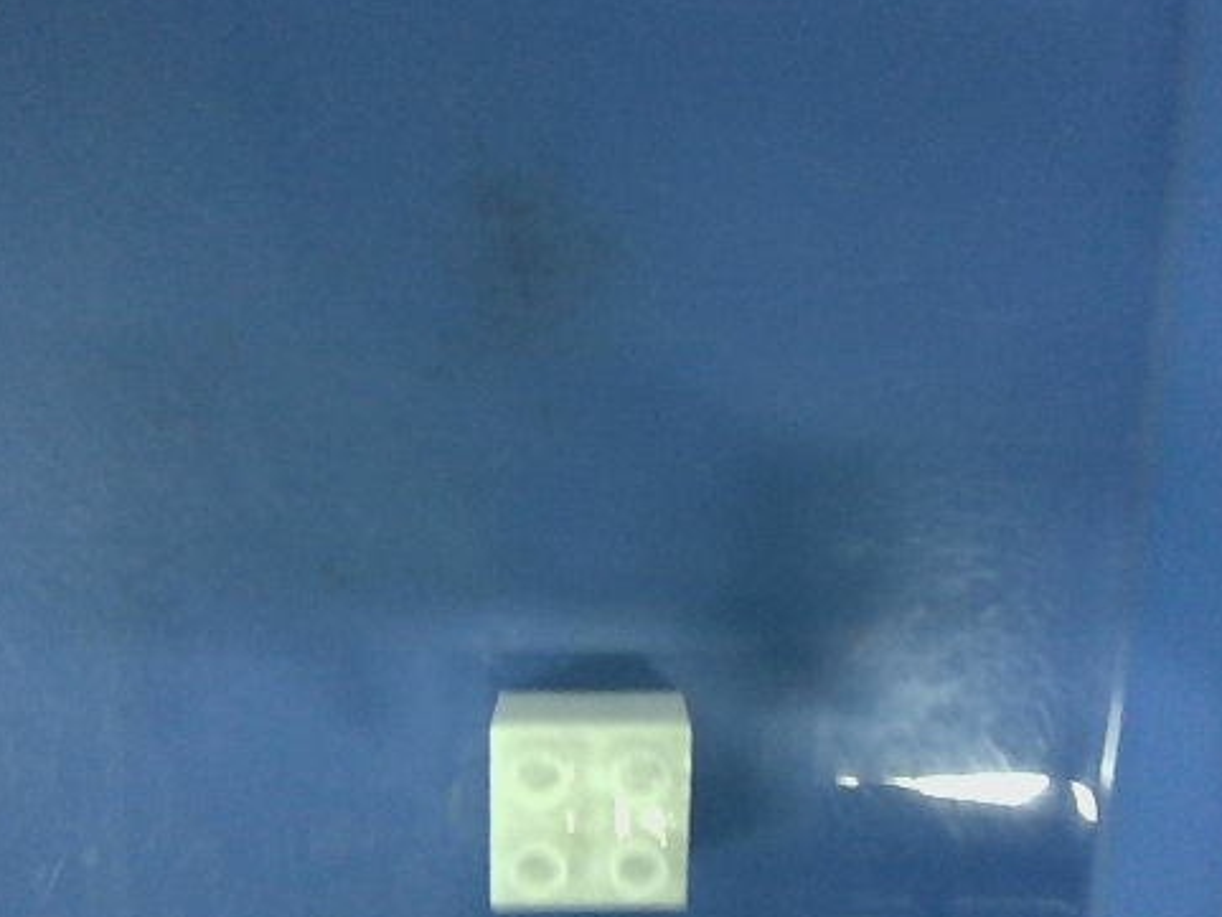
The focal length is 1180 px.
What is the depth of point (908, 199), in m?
0.199
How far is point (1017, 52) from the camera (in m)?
0.195
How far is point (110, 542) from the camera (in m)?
0.205
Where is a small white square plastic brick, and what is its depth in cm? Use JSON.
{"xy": [588, 768], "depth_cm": 19.3}
